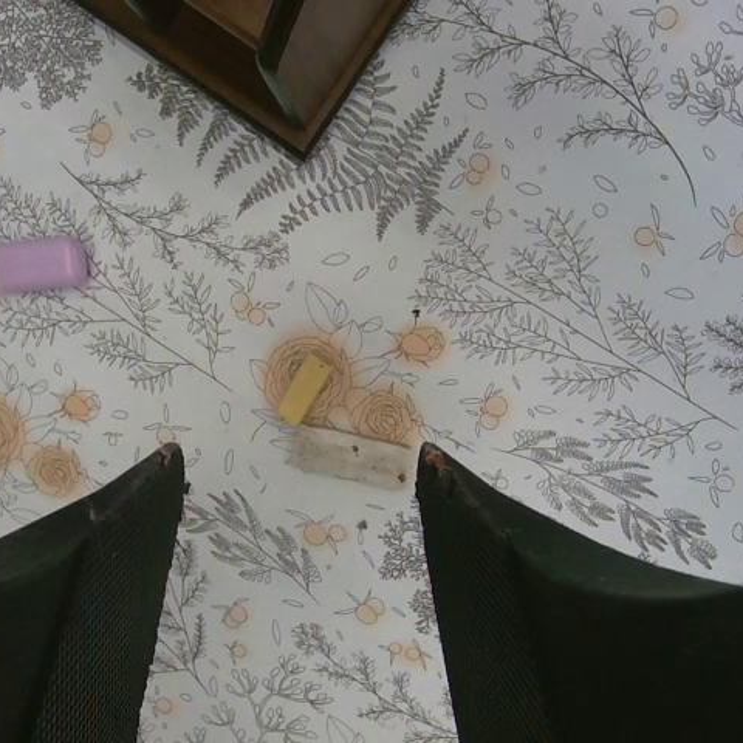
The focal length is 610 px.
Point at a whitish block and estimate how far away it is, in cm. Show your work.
Position in the image: (325, 452)
Edges: (350, 479), (359, 436)
Span in the image = √((359 − 350)² + (479 − 436)²) = 44 px
True span ≈ 2.0 cm
Depth = focal length × true span / span in the image = 610 × 2.0 / 44 = 27.7 cm
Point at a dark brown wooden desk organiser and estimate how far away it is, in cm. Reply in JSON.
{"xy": [280, 61], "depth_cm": 19.1}
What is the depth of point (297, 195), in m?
0.281
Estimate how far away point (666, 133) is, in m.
0.257
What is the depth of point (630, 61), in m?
0.255
